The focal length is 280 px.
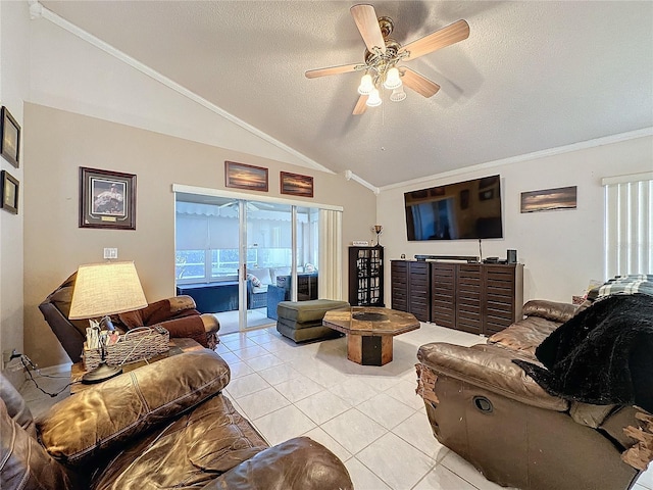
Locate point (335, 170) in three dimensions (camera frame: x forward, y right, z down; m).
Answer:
(5.12, 0.16, -1.35)

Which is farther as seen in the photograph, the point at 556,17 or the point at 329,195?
the point at 329,195

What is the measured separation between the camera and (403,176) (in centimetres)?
496

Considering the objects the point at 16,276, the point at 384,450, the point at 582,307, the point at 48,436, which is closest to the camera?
the point at 48,436

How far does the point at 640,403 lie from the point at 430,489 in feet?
3.40

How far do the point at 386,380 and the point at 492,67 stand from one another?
3.00 meters

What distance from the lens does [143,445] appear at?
110cm

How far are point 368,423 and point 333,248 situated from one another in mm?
3418

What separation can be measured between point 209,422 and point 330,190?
169 inches

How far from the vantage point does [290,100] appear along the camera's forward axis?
3.38 metres

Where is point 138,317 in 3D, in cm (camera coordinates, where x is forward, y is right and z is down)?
(255, -172, 67)

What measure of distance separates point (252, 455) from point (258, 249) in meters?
3.64

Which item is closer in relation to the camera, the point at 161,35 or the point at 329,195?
the point at 161,35

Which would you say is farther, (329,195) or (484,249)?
(329,195)

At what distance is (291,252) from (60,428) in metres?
3.77

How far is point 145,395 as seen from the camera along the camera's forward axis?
3.85 feet

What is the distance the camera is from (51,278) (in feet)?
9.39

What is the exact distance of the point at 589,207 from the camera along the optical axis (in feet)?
10.8

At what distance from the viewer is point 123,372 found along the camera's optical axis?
63.4 inches

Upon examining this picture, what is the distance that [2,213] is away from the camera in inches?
86.9

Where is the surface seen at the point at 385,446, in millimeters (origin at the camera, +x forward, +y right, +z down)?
(1766, 370, 1270)

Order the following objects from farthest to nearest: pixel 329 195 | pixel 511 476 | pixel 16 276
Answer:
pixel 329 195 → pixel 16 276 → pixel 511 476

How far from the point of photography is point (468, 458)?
156 cm
